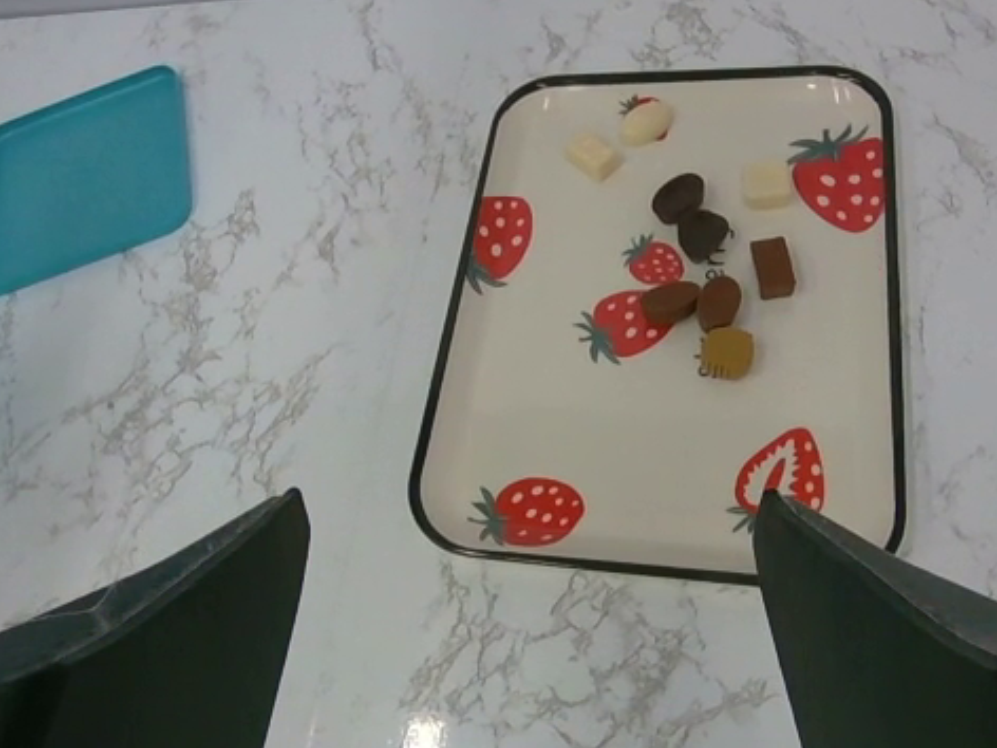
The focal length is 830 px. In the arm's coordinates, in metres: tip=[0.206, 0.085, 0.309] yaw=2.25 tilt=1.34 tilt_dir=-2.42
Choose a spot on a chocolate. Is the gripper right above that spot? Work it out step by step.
Chocolate: at (679, 197)
Where the gripper would land: (658, 710)
Offset right in the image ≈ 0.038 m
Offset up in the image ≈ 0.300 m
Image right, in the arm's axes = (cos(yaw), sin(yaw)) = (cos(2.25), sin(2.25)) = (-0.628, 0.778)
Image up, in the arm's axes = (-sin(yaw), cos(yaw)) = (-0.778, -0.628)
Move = offset right × image right + offset up × image up = 0.038 × (-0.628, 0.778) + 0.300 × (-0.778, -0.628) = (-0.257, -0.159) m
Target = tip + move = (0.206, 0.085) + (-0.257, -0.159) = (-0.051, -0.074) m
Distance to move = √((-0.257)² + (-0.159)²) = 0.302 m
Lined up (within 0.02 m)? 0.302 ≥ 0.02, so no
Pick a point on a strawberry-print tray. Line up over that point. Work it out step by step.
Strawberry-print tray: at (579, 446)
Where the gripper would land: (658, 710)
Offset right in the image ≈ -0.034 m
Offset up in the image ≈ 0.144 m
Image right, in the arm's axes = (cos(yaw), sin(yaw)) = (cos(2.25), sin(2.25)) = (-0.628, 0.778)
Image up, in the arm's axes = (-sin(yaw), cos(yaw)) = (-0.778, -0.628)
Move = offset right × image right + offset up × image up = -0.034 × (-0.628, 0.778) + 0.144 × (-0.778, -0.628) = (-0.091, -0.117) m
Target = tip + move = (0.206, 0.085) + (-0.091, -0.117) = (0.115, -0.032) m
Distance to move = √((-0.091)² + (-0.117)²) = 0.148 m
Already lined up (within 0.02 m)? 0.148 ≥ 0.02, so no
